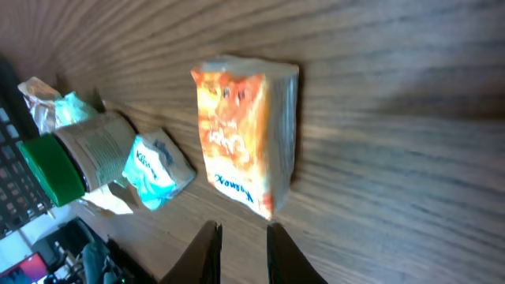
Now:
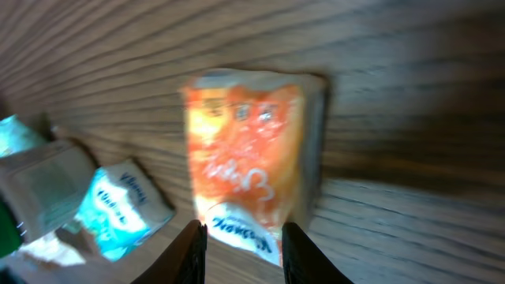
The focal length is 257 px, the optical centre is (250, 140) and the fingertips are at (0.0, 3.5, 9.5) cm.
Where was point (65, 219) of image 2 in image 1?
[114, 176]
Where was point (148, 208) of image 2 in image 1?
[174, 168]
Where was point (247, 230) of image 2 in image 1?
[238, 185]
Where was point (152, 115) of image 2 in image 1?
[176, 92]
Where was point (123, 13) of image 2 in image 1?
[149, 8]
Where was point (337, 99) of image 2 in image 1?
[309, 82]
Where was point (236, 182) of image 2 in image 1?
[226, 146]
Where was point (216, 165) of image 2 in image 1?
[213, 132]
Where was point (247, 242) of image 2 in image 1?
[239, 195]
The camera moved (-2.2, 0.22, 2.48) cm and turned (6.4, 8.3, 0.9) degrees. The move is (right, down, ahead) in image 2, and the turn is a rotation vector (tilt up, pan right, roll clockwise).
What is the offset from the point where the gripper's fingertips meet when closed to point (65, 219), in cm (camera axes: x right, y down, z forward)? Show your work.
In image 1: (114, 176)
Lens distortion: small
Without the rotation = (114, 176) rotated by (-6.4, -8.3, -0.9) degrees = (59, 214)
Disparity in x = 59 - 65 = -6 px, too small to triangulate
Depth by eye ~ 19.5 cm
Right of the camera ~ -14.2 cm
Down from the camera ~ 6.1 cm
From the fingertips = (right, down, depth) - fingertips = (-14.2, 6.1, 19.5) - (0.0, 3.5, 9.5) = (-14.2, 2.6, 10.0) cm
Would the fingertips close on that exact spot? no
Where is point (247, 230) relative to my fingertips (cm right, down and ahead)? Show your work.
In image 1: (238, 185)
Lens distortion: small
Without the rotation = (238, 185) rotated by (-6.4, -8.3, -0.9) degrees = (200, 217)
Disparity in x = 200 - 247 = -47 px
Pixels from centre = 200 - 250 = -50 px
Depth = (focal length * move right - pixels from centre * move ahead) / disparity = (257 * (-2.2) - (-50) * 2.48) / (-47) = (-565.4 - (-124)) / (-47) = -441.4 / (-47) = 9.4 cm
Right of the camera = (x - centre x) * depth / focal length = (247 - 250) * 9.4 / 257 = -0.1 cm
Down from the camera = (y - centre y) * depth / focal length = (230 - 140) * 9.4 / 257 = 3.3 cm
From the fingertips = (right, down, depth) - fingertips = (-0.1, 3.3, 9.4) - (0.0, 3.5, 9.5) = (-0.1, -0.2, -0.1) cm
Would the fingertips close on that exact spot? yes
